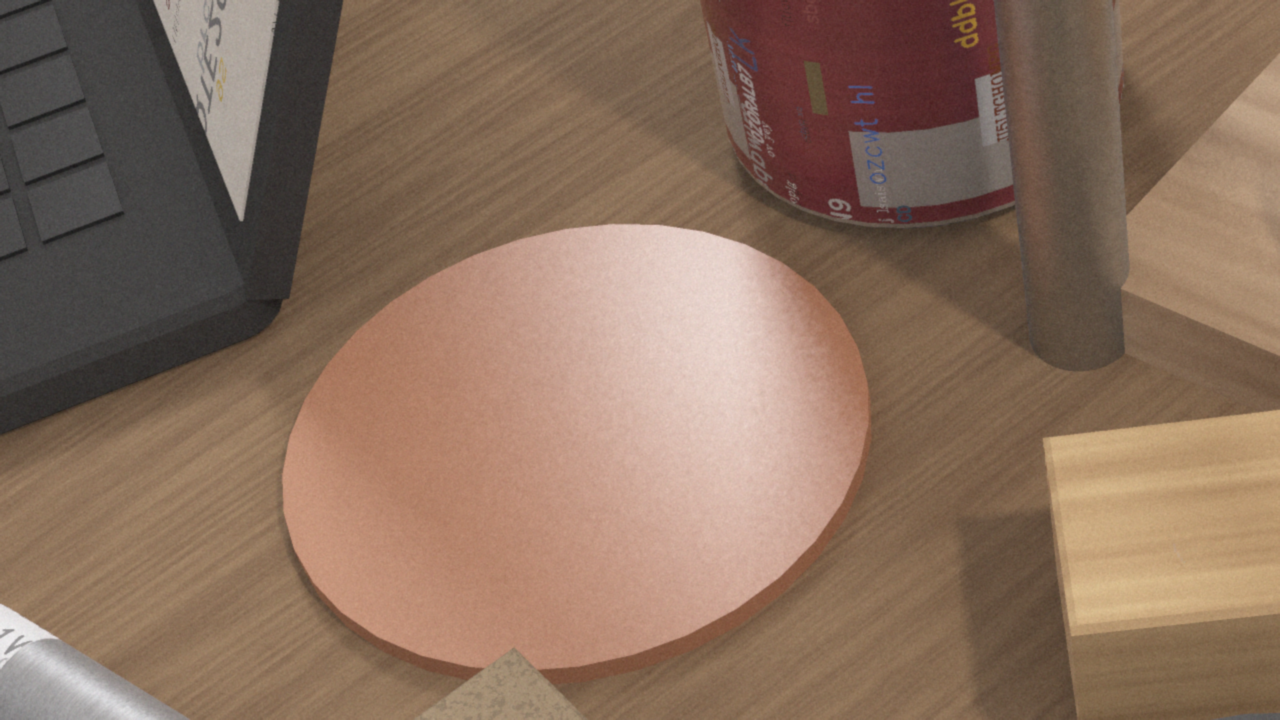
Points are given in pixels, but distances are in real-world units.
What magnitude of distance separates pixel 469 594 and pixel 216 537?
5.1 cm

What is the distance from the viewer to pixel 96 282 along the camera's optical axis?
47.0cm

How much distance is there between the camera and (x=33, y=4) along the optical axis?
0.54m

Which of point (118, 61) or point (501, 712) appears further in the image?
point (118, 61)

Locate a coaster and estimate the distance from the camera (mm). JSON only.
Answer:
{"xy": [578, 452], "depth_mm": 430}

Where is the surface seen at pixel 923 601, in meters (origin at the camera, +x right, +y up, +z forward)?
(0.044, -0.038, 0.400)

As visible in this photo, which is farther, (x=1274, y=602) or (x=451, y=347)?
(x=451, y=347)

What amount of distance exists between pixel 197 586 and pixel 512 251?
8.6cm

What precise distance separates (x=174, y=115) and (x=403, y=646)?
0.14 metres

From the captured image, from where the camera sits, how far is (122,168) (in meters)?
0.49

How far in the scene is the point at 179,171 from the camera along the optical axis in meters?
0.49

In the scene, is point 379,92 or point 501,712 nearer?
point 501,712

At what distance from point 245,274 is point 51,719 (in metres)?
0.10

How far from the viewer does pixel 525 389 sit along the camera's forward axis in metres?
0.44

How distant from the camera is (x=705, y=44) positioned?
0.51 m

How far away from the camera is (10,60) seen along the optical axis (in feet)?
1.71

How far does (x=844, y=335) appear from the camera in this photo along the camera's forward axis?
43.7 centimetres

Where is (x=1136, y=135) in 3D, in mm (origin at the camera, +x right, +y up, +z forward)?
(90, 41, 465)
